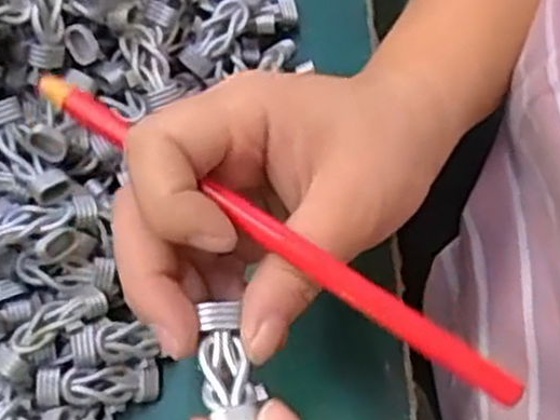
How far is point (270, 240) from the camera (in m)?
0.23
